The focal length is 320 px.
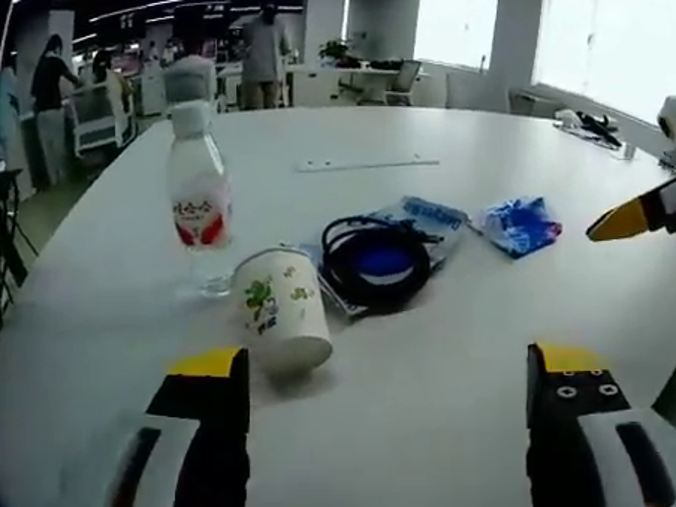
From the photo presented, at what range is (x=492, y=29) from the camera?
2.564 metres

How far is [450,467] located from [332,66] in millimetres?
3811

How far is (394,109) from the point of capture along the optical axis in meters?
1.080

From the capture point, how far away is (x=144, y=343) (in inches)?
9.49

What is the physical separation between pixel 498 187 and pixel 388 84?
10.949 ft

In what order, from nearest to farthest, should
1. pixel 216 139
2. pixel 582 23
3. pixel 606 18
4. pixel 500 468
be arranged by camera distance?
pixel 500 468
pixel 216 139
pixel 606 18
pixel 582 23

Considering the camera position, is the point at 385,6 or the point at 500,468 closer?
the point at 500,468

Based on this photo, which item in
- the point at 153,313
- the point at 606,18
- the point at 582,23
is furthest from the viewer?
the point at 582,23

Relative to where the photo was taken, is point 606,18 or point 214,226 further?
point 606,18

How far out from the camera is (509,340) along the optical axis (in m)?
0.247

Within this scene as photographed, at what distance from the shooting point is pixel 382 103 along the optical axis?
3.180 metres

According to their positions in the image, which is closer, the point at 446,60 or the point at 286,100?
the point at 286,100

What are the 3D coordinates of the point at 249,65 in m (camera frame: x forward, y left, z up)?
(2.389, 0.866, 1.632)

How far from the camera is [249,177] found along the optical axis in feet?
1.735

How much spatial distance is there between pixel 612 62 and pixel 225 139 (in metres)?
2.755

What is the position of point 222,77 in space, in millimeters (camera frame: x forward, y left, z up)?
(2632, 1224, 1675)

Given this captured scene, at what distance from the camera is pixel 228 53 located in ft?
8.857

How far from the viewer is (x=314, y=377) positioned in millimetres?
230

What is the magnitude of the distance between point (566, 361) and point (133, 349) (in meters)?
0.307

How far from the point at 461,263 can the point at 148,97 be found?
5387 millimetres

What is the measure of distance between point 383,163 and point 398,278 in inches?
13.42

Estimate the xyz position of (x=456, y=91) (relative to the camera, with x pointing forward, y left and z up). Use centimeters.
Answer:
(156.8, -67.6, 93.6)

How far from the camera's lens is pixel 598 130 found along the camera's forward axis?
111.2 centimetres
